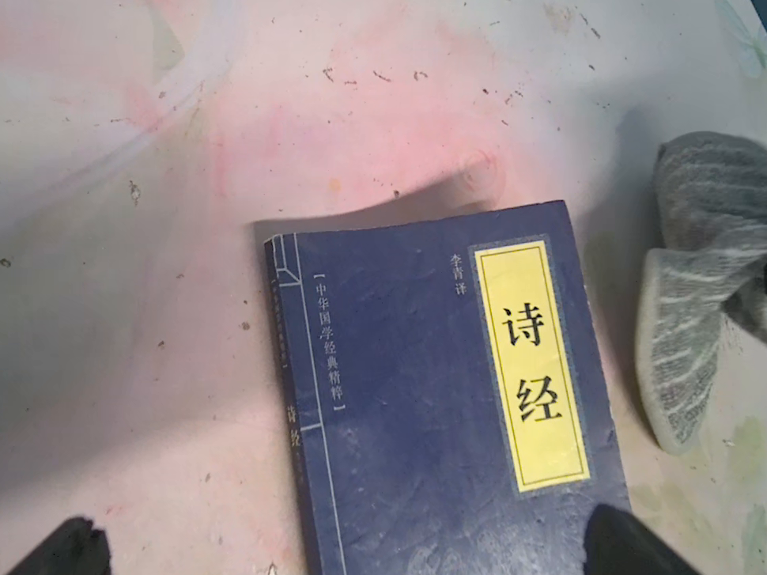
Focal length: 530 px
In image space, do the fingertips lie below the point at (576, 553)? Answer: No.
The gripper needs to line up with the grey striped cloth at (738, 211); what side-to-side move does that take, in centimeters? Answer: My estimate is 20.2 centimeters to the right.
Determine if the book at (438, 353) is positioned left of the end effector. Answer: No
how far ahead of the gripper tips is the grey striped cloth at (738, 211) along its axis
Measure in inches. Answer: About 7.2 inches along the axis.
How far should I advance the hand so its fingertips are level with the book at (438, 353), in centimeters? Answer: 10.0 centimeters ahead.
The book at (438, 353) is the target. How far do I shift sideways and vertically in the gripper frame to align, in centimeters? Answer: Move the gripper 3.6 centimeters to the right and 4.9 centimeters down.
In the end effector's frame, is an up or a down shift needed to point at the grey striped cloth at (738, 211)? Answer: It's down in the gripper's frame.
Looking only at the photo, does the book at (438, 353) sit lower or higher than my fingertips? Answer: In the photo, the book at (438, 353) appears higher than the fingertips.
